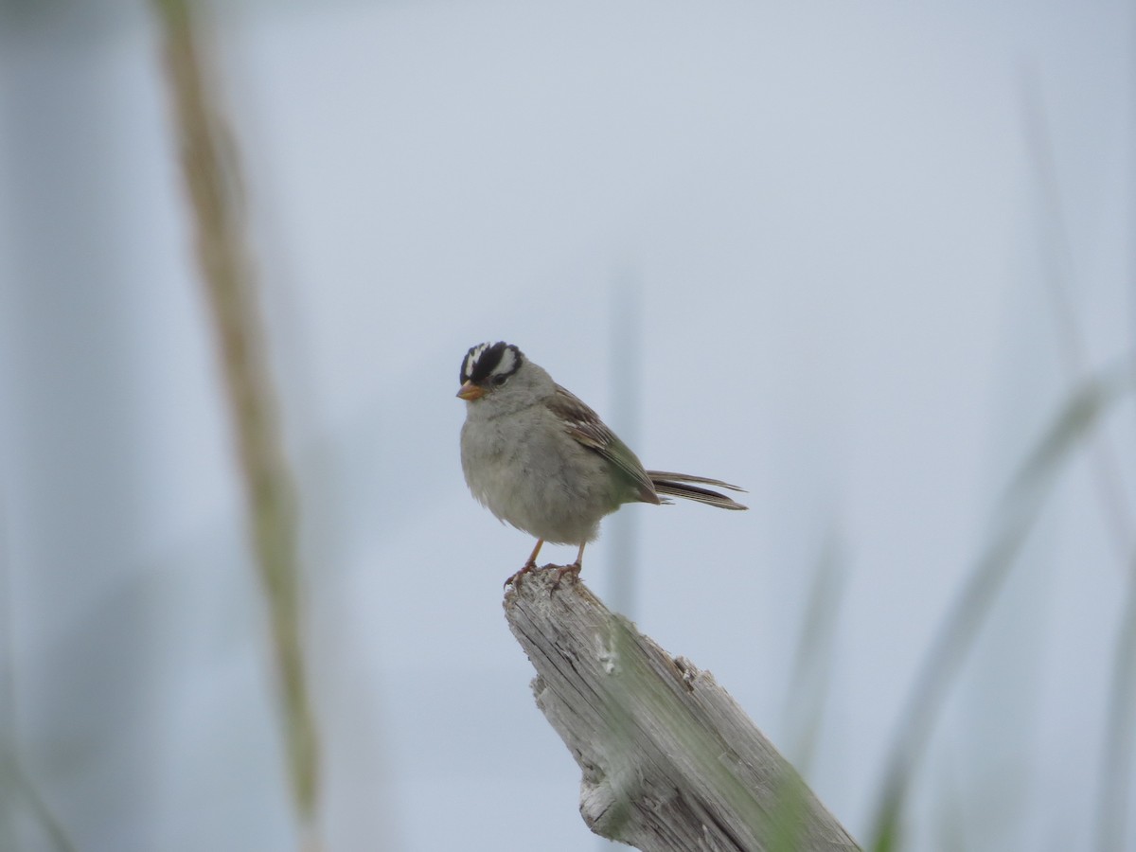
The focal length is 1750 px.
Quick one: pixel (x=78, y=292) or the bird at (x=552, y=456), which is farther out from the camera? The bird at (x=552, y=456)
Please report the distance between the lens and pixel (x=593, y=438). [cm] Approx. 79.6 cm
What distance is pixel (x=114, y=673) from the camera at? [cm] Approx. 39.8 cm
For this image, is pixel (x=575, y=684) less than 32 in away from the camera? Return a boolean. True
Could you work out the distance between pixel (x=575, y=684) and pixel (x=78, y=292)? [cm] Approx. 20.9 cm
